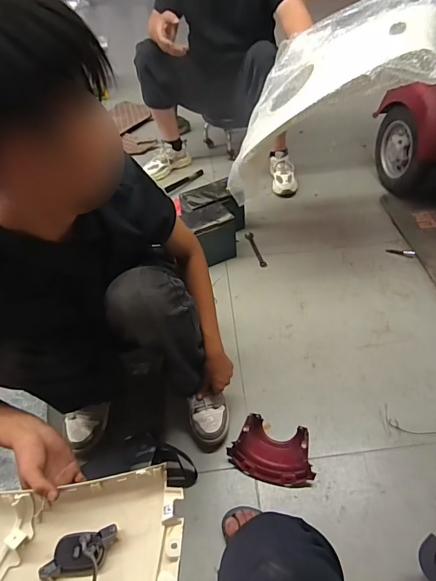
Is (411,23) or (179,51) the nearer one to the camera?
(411,23)

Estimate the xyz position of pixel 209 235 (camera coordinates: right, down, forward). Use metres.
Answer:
(-0.026, -0.192, 1.378)

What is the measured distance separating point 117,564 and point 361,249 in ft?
4.42

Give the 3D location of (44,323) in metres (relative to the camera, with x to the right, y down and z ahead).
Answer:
(-0.304, 0.061, 0.684)

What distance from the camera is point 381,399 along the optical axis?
1031 mm

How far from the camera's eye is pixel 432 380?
106.8cm

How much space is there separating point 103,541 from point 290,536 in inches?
11.56

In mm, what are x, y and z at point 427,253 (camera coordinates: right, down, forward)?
(838, -145, 1482)

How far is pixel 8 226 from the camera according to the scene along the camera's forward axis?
21.41 inches

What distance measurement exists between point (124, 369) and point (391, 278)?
3.274 feet

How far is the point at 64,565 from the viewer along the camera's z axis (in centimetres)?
51.8

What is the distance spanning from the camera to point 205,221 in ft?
4.71

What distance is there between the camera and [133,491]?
1.773ft

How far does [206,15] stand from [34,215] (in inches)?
60.55

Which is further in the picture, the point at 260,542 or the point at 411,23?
the point at 411,23

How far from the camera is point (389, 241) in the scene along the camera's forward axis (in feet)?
5.01

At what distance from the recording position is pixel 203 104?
191.8 cm

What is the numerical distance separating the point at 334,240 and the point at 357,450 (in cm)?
90.7

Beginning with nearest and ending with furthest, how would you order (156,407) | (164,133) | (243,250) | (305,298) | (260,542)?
(260,542) → (156,407) → (305,298) → (243,250) → (164,133)

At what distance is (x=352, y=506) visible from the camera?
829 mm

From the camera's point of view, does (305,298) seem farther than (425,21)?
Yes

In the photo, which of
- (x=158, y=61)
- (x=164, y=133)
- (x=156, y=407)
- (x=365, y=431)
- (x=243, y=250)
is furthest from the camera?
(x=164, y=133)

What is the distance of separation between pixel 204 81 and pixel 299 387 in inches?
59.10
